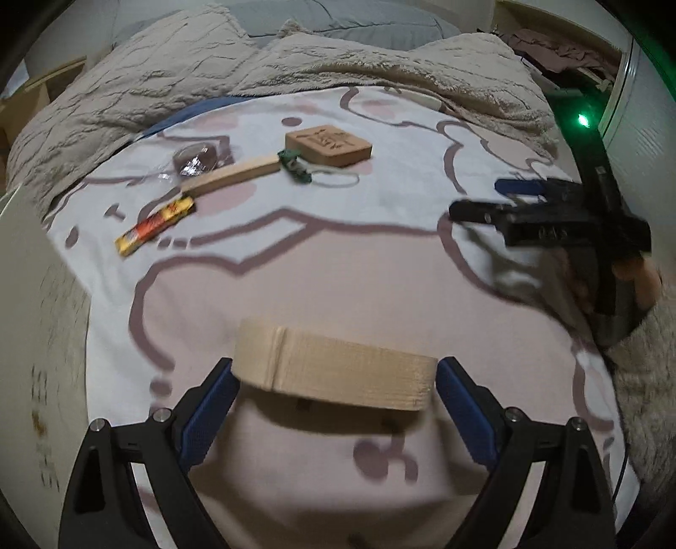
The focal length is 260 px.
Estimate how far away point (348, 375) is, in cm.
9.5
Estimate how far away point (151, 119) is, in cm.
29.3
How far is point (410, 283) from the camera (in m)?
0.160
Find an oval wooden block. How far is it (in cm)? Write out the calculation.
Location: (333, 368)
Opposite edges: (325, 402), (339, 339)
Size in pixels = √((339 - 325)² + (402 - 339)²) = 65 px
Actual size ≈ 2.5 cm
Depth = focal length · actual size / size in pixels = 260 · 2.5 / 65 = 10.0 cm
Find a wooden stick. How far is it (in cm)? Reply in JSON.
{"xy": [232, 174], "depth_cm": 20.5}
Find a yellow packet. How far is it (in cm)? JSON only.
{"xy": [154, 227], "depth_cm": 17.2}
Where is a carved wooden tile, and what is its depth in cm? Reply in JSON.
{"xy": [328, 145], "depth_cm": 22.2}
